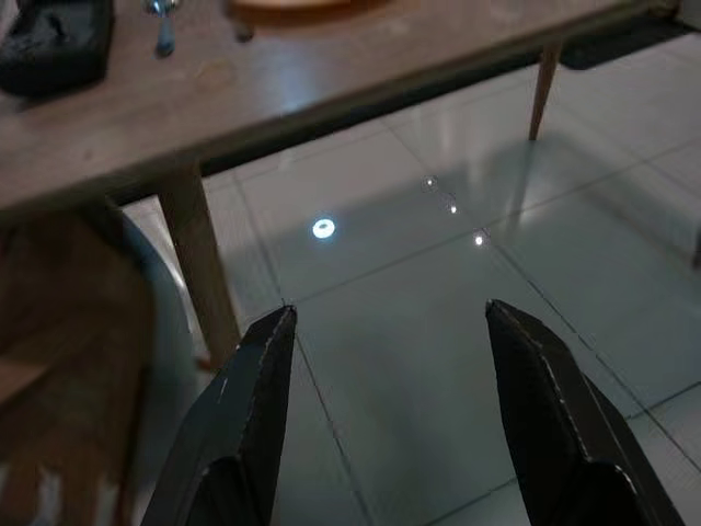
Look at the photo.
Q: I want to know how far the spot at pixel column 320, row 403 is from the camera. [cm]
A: 87.8 cm
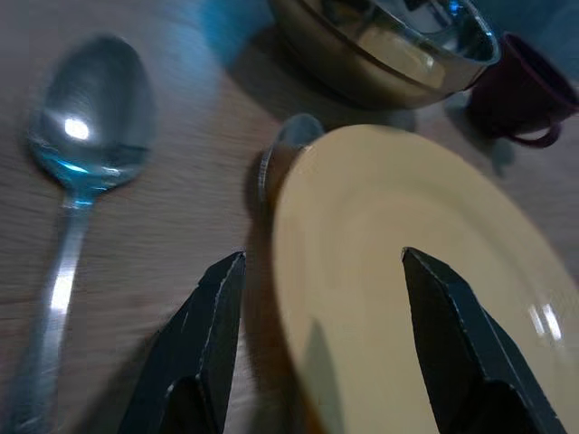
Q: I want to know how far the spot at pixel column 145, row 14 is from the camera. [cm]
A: 20.2 cm
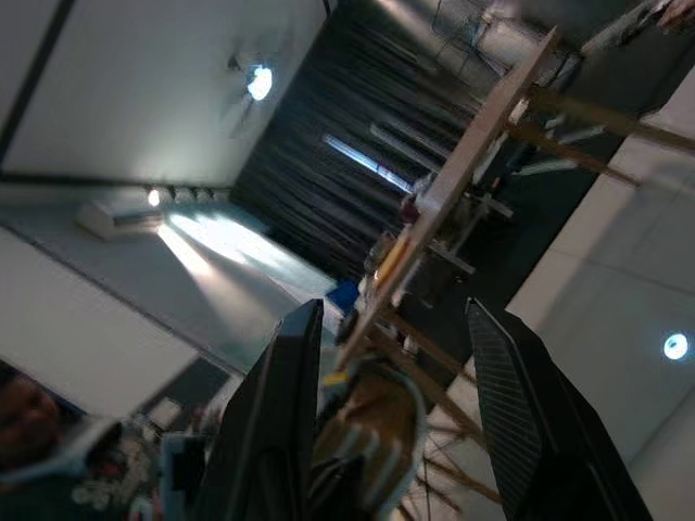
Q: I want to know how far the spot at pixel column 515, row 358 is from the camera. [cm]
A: 8.2 cm
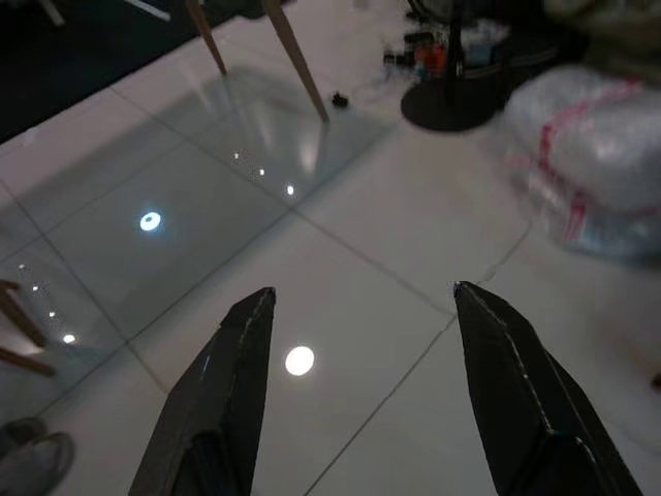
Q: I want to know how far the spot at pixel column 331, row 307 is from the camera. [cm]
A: 95.4 cm
